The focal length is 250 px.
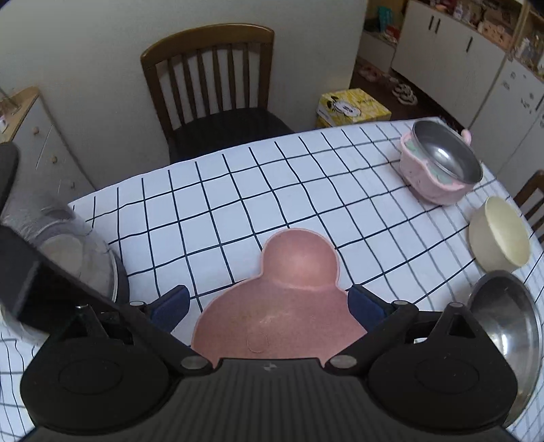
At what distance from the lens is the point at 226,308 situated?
21.2 centimetres

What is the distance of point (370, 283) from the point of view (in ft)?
0.838

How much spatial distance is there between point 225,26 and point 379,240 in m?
0.819

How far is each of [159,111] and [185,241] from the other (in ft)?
2.378

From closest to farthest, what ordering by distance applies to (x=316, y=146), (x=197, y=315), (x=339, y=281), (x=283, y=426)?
1. (x=283, y=426)
2. (x=197, y=315)
3. (x=339, y=281)
4. (x=316, y=146)

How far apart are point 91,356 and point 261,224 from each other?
9.55 inches

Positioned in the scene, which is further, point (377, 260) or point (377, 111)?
point (377, 111)

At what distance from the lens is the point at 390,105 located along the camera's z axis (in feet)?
6.091

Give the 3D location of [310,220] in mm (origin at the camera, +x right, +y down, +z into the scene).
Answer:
(48, -6, 293)

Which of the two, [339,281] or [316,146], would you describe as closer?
[339,281]

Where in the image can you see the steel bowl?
(510,333)

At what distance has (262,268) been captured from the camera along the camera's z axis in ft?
0.754

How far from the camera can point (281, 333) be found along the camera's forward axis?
22.3 centimetres

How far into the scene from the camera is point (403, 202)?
1.035 feet

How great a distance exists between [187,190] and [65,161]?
2.655 feet

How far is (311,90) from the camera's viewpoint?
1.053 metres

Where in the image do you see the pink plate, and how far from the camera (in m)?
(279,306), 0.230 m

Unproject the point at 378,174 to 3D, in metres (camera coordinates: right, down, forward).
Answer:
(0.159, -0.076, 0.340)

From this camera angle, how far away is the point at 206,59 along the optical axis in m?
0.751
